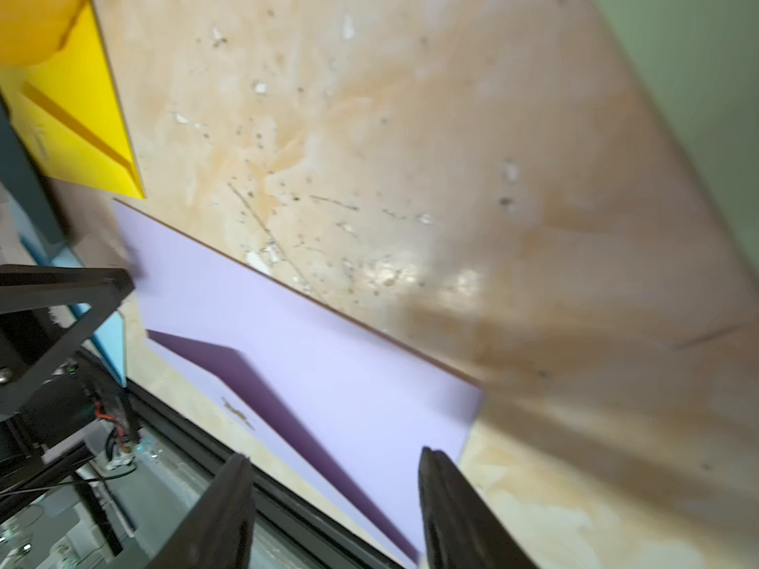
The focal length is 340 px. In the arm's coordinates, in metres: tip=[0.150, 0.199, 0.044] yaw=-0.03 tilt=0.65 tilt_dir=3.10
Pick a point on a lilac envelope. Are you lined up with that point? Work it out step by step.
Lilac envelope: pixel (343, 397)
Going straight down, the gripper lands at: (401, 392)
Offset right in the image: about -0.026 m
Offset up in the image: about -0.017 m
Image right, in the arm's axes = (cos(yaw), sin(yaw)) = (cos(-0.03), sin(-0.03)) = (1.000, -0.030)
Image up, in the arm's axes = (-sin(yaw), cos(yaw)) = (0.030, 1.000)
Move = offset right * image right + offset up * image up = -0.026 * (1.000, -0.030) + (-0.017) * (0.030, 1.000) = (-0.027, -0.016) m
Goal = tip + move = (0.150, 0.199) + (-0.027, -0.016) = (0.123, 0.183) m
Length of the move = sqrt((-0.027)^2 + (-0.016)^2) = 0.031 m
Lined up (within 0.02 m)? 0.031 >= 0.02, so no
